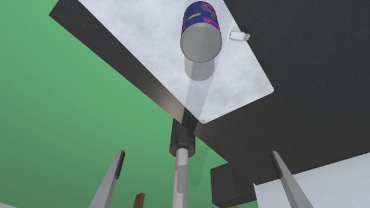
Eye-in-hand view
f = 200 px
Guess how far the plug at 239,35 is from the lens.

Roughly 406 mm from the viewpoint.

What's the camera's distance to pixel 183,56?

Pixel 183,56 sits about 453 mm away.

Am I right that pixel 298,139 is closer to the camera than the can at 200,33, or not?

No.

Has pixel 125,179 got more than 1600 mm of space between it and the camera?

Yes.

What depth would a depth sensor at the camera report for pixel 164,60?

461 mm.

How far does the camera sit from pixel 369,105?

Looks like 531 mm.

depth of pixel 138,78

Close to 502 mm.

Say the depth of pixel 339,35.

Depth: 408 mm.

